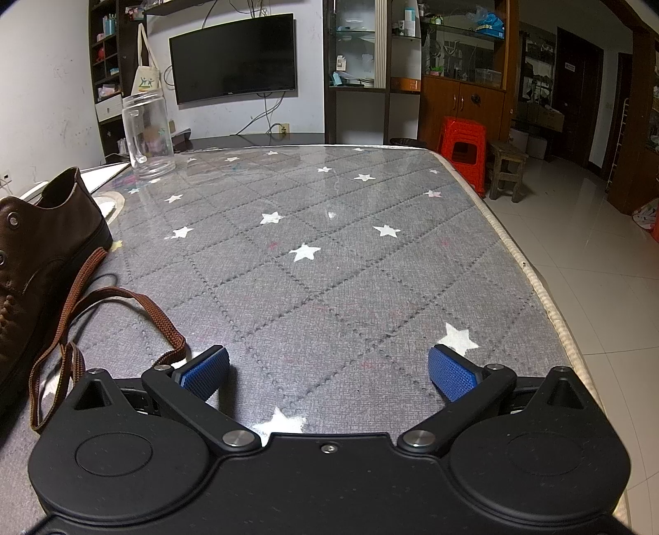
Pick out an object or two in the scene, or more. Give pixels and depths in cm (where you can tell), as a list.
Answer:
- brown leather shoe (37, 255)
- grey star-patterned table cover (330, 266): 19.0 cm

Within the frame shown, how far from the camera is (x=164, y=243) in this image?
0.711 feet

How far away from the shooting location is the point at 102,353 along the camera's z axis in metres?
0.130

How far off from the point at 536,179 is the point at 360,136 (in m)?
1.817

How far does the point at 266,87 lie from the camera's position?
1.952 m

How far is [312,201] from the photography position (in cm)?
26.7

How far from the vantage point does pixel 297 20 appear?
1.622m

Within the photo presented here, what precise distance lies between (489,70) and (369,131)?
110.4 cm

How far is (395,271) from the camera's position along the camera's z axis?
18.5 centimetres

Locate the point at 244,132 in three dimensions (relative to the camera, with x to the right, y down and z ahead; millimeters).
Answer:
(-691, -1137, 2215)

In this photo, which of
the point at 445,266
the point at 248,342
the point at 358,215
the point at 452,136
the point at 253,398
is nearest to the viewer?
the point at 253,398

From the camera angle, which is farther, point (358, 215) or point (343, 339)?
point (358, 215)

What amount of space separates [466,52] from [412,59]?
0.538 m

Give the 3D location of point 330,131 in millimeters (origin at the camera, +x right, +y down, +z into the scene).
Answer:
(-2, -943, 1877)

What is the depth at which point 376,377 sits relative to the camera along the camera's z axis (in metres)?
0.126

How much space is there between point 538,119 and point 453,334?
4.032 meters

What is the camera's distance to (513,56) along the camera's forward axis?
60.96 inches

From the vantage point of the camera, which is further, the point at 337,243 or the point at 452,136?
the point at 452,136
